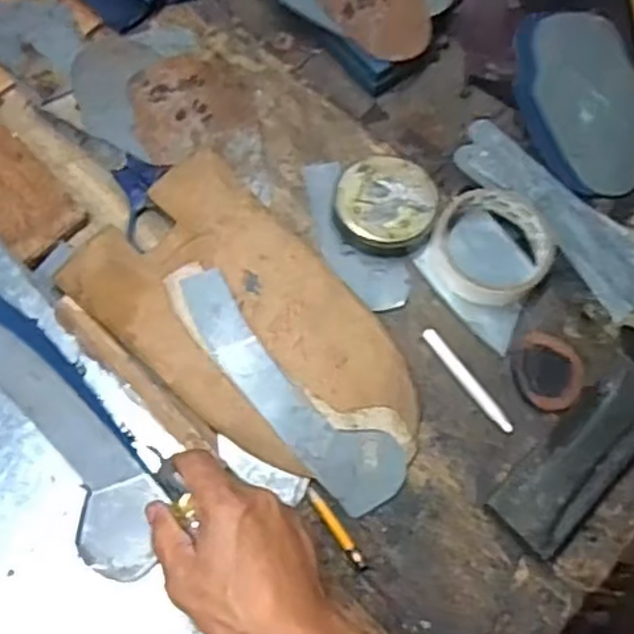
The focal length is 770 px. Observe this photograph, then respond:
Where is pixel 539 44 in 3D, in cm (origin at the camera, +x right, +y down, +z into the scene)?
(18.0, -22.2, 65.3)

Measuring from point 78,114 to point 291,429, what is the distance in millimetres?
306

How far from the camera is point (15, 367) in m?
0.494

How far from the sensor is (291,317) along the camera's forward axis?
0.547 m

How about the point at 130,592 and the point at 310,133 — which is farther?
the point at 310,133

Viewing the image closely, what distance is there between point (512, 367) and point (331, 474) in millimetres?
153

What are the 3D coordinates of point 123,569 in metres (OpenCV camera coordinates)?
(-0.119, 0.156, 0.457)

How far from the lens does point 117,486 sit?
0.473m

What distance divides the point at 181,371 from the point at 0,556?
0.166 metres

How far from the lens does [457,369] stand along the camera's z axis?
21.62 inches

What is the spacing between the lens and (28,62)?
61.1 centimetres

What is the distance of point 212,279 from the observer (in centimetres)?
55.1

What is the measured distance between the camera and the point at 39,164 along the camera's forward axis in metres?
0.569

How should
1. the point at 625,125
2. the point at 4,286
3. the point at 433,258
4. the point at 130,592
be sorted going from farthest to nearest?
the point at 625,125 → the point at 433,258 → the point at 4,286 → the point at 130,592

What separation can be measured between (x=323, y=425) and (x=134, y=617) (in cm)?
17.3

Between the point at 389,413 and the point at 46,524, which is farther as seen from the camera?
the point at 389,413

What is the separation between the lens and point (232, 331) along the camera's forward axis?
1.768 ft

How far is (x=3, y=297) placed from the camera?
0.516 m

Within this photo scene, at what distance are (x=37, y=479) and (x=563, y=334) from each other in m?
0.383

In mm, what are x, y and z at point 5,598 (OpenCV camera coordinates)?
(-190, 172, 447)

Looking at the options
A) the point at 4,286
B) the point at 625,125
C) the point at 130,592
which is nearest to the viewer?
the point at 130,592

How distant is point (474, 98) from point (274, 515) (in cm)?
42.2
